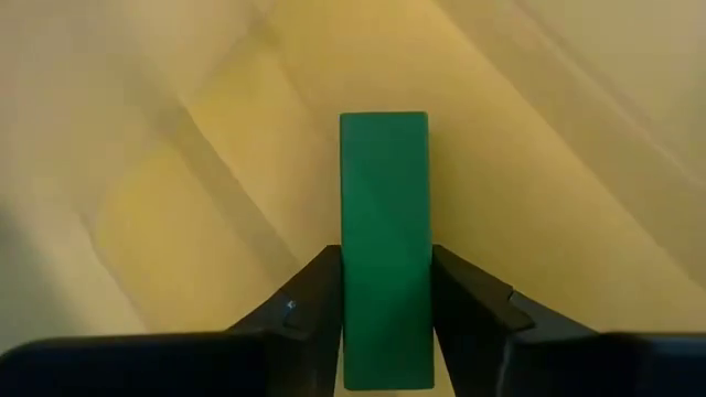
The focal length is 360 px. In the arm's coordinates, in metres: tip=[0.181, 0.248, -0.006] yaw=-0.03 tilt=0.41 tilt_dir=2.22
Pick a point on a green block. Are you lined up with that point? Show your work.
Green block: at (384, 248)
Where the gripper would land: (396, 259)
Error right in the picture ≈ -0.001 m
Error up in the picture ≈ 0.006 m
Picture right, in the arm's axes = (cos(yaw), sin(yaw)) = (cos(-0.03), sin(-0.03)) = (1.000, -0.030)
Picture up, in the arm's axes = (-sin(yaw), cos(yaw)) = (0.030, 1.000)
Move = error right * picture right + error up * picture up = -0.001 * (1.000, -0.030) + 0.006 * (0.030, 1.000) = (-0.001, 0.006) m
New position = tip + move = (0.181, 0.248) + (-0.001, 0.006) = (0.180, 0.254) m
Length of the move = sqrt((-0.001)^2 + 0.006^2) = 0.006 m
Lined up (within 0.02 m)? 0.006 < 0.02, so yes
